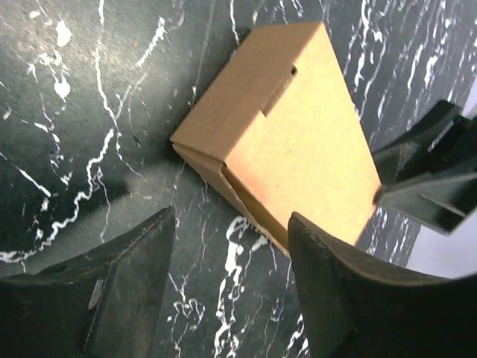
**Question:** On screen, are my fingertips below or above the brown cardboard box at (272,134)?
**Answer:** below

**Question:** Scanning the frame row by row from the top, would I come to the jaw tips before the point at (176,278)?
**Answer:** yes

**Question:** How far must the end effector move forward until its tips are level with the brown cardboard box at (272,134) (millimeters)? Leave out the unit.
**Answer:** 31

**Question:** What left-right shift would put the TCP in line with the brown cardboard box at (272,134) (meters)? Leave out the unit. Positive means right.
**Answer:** +0.021

